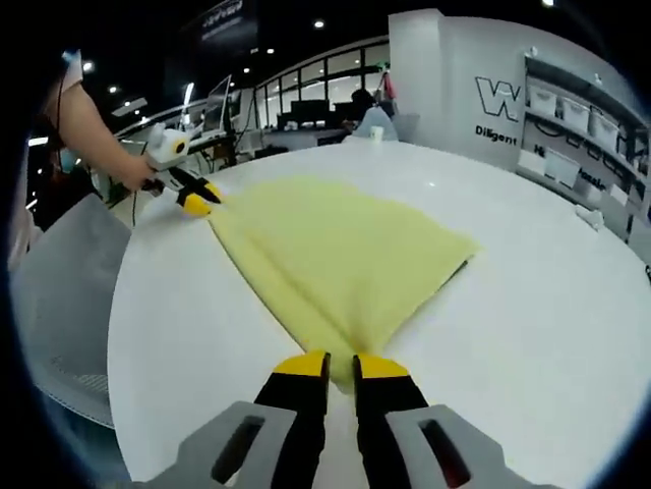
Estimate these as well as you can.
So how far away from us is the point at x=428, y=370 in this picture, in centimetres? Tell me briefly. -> From the viewpoint of this photo, the point at x=428, y=370 is 11 centimetres away.
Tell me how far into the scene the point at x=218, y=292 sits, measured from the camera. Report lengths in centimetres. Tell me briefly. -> In camera coordinates, the point at x=218, y=292 has a depth of 17 centimetres.
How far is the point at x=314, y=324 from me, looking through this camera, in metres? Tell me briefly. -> The z-distance from the camera to the point at x=314, y=324 is 0.14 metres.
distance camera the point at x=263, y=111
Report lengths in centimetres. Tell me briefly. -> The depth of the point at x=263, y=111 is 546 centimetres.
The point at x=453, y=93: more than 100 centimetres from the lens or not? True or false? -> True.
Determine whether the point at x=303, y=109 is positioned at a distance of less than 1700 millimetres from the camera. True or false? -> False.
